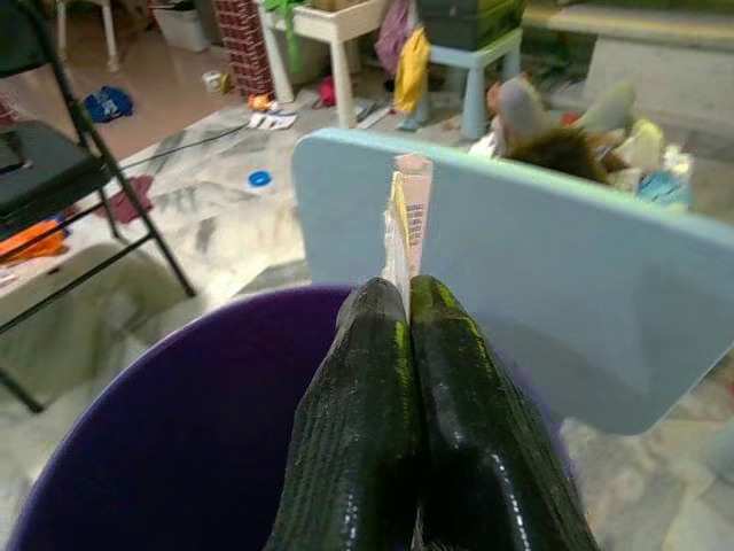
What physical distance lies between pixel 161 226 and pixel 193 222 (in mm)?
99

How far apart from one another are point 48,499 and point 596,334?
351 millimetres

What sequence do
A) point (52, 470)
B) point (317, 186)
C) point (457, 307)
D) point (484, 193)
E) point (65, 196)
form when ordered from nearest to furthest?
1. point (457, 307)
2. point (52, 470)
3. point (484, 193)
4. point (317, 186)
5. point (65, 196)

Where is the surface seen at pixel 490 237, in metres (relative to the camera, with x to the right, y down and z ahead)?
(0.090, -0.024, 0.345)

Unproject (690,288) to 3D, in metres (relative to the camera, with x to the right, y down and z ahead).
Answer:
(0.193, 0.012, 0.281)

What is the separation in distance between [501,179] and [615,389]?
17.6 cm

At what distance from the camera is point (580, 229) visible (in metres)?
0.304

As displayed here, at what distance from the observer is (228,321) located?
32.1 centimetres

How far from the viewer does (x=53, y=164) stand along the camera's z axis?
0.945 m

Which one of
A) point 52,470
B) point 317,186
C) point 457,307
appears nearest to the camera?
point 457,307

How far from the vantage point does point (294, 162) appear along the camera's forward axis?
1.413 ft

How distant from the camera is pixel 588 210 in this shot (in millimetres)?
297

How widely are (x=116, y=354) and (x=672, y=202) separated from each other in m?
1.195

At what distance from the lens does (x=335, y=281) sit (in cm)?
48.1

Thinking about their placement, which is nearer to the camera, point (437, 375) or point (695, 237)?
point (437, 375)

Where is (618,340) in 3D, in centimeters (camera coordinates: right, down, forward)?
(17.3, 4.9, 32.4)

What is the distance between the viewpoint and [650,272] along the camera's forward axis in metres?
0.290

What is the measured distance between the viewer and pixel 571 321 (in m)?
0.339

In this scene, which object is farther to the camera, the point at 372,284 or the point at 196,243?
the point at 196,243

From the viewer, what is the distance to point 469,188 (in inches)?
13.25

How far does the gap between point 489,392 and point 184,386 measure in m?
0.305

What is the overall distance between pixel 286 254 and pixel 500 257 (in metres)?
0.990

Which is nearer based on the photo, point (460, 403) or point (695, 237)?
point (460, 403)
